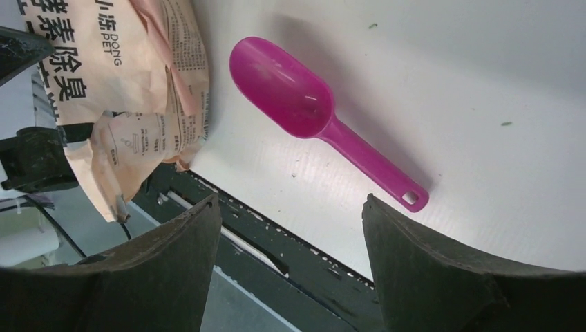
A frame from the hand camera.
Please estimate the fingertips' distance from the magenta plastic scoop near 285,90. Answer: 6.1 inches
